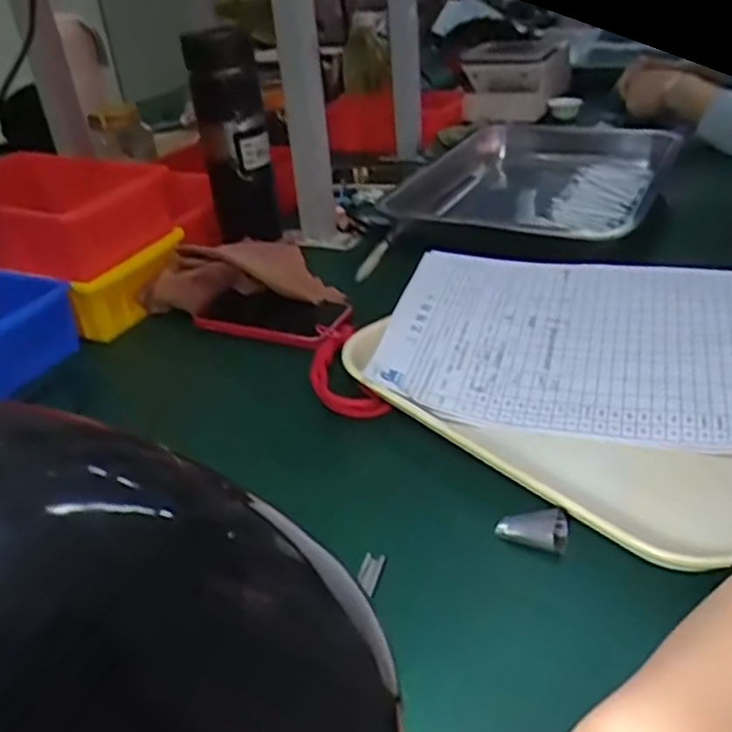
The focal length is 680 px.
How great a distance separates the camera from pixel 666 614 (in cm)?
43.1

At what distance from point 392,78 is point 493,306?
0.518 m

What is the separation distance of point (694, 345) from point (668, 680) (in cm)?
29.8

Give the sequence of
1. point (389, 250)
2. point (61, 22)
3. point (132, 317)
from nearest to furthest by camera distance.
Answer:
1. point (132, 317)
2. point (389, 250)
3. point (61, 22)

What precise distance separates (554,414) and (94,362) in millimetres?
373

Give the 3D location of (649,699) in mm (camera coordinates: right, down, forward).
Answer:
(94, 110, 226)

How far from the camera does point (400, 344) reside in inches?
20.34

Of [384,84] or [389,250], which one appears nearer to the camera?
[389,250]

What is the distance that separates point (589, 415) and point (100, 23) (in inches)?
31.89

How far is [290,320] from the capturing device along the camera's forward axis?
24.93 inches

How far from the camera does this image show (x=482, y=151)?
0.936 meters

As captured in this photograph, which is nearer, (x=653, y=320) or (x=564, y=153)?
(x=653, y=320)

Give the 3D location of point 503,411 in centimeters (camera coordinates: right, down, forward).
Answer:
(9.2, 3.1, 45.7)

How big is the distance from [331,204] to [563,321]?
32.9cm

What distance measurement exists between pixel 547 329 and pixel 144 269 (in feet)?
1.164

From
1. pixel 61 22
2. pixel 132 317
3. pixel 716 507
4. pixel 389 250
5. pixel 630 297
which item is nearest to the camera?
pixel 716 507

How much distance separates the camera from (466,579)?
18.90 inches

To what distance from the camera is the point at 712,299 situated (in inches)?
20.16

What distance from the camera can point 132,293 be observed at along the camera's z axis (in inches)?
23.89

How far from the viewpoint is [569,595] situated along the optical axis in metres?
0.451

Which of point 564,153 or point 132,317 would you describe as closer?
point 132,317

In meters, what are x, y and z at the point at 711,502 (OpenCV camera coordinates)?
(0.191, 0.076, 0.379)

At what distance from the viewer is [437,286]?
571 mm
